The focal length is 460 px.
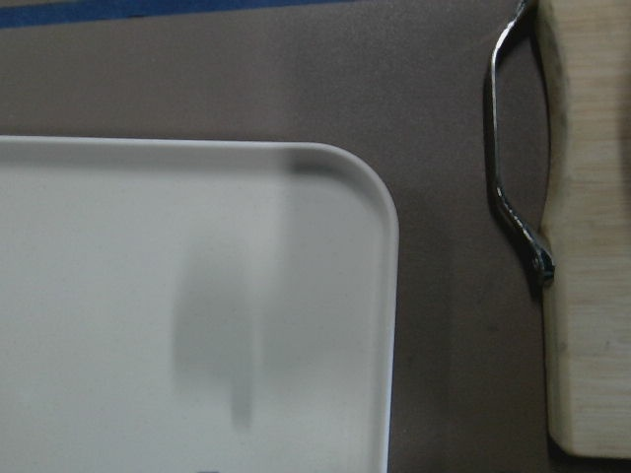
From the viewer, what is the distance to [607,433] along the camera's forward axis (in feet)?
0.496

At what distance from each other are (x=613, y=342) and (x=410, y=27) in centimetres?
13.7

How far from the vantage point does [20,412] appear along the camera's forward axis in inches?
7.58

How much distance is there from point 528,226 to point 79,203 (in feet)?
0.595

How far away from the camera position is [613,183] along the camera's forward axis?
15.6 centimetres

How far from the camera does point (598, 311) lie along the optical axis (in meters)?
0.154

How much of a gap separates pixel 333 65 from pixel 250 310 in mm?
104

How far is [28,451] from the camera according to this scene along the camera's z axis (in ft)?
0.626

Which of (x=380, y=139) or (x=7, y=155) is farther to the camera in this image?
(x=7, y=155)

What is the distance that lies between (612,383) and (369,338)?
0.083 m

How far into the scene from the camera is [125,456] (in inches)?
7.29

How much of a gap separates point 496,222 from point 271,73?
10.7cm

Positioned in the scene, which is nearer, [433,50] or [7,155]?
[433,50]

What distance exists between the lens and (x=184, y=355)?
185mm

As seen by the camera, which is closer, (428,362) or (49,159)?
(428,362)

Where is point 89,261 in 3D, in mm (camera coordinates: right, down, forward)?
(-96, 11, 193)

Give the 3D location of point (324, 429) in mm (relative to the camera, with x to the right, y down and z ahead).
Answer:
(3, 75, 175)

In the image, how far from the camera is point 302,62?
0.609 feet

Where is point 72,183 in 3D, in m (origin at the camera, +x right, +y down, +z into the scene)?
(-0.105, -0.022, 0.196)

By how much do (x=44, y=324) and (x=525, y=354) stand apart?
0.194m

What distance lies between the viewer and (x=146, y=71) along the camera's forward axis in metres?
0.195
